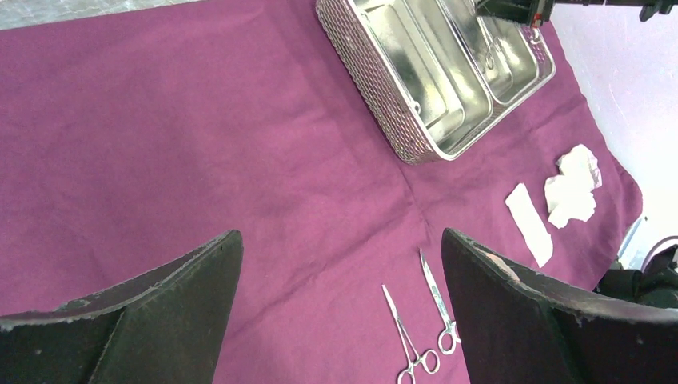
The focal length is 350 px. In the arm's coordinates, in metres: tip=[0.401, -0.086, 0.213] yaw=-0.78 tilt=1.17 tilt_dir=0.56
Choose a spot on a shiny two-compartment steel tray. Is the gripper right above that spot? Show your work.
Shiny two-compartment steel tray: pixel (445, 66)
Going straight down, the gripper lands at: (241, 258)
Error right in the picture ≈ 0.269 m
Error up in the picture ≈ 0.274 m
Picture right, in the arm's axes = (cos(yaw), sin(yaw)) = (cos(-0.78), sin(-0.78)) = (0.711, -0.703)
Picture up, in the arm's axes = (-sin(yaw), cos(yaw)) = (0.703, 0.711)
Move = error right × picture right + error up × picture up = 0.269 × (0.711, -0.703) + 0.274 × (0.703, 0.711) = (0.384, 0.006) m
Target = tip + move = (0.401, -0.086) + (0.384, 0.006) = (0.785, -0.080) m
Distance to move = √(0.384² + 0.006²) = 0.384 m
Lined up (within 0.02 m)? 0.384 ≥ 0.02, so no
